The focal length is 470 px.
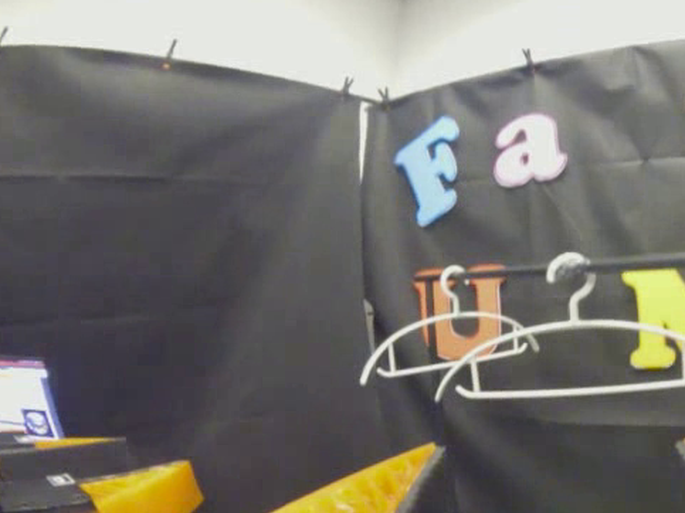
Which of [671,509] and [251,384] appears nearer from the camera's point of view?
[671,509]

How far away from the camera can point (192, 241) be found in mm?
1238

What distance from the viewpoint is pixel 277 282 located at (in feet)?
4.384

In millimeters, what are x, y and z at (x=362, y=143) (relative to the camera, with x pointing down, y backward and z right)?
(-441, -1574, 48)

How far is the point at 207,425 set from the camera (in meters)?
1.173

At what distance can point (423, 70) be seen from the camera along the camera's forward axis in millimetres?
2073

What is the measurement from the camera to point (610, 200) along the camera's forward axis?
3.116ft

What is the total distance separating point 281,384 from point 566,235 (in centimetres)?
91.7

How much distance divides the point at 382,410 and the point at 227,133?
1.067 m

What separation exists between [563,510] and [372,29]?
8.820 feet

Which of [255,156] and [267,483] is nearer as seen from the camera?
[267,483]

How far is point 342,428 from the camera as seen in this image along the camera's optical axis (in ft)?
4.266

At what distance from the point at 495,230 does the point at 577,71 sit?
0.576 m

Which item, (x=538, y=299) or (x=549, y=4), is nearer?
(x=538, y=299)

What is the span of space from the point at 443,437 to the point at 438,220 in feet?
2.381

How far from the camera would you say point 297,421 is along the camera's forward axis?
1.264 m

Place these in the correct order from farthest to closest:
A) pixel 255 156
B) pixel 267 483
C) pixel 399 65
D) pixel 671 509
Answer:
pixel 399 65 → pixel 255 156 → pixel 267 483 → pixel 671 509

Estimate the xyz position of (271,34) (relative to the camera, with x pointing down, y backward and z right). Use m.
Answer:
(-1.223, -2.077, -0.497)

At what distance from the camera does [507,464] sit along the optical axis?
107.4cm

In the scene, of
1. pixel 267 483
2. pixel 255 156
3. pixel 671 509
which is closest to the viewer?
pixel 671 509

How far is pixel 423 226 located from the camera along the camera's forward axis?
1348 mm

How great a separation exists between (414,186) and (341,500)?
1.327m

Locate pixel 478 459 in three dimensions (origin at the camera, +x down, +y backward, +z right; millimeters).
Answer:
(659, -1140, 337)
